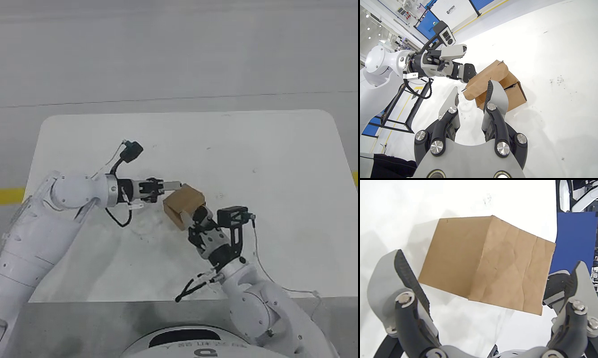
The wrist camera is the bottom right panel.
real length of the brown cardboard carton at pixel 485,263 (inches): 6.0
the brown cardboard carton at pixel 485,263 grip opening (inches): 3.1
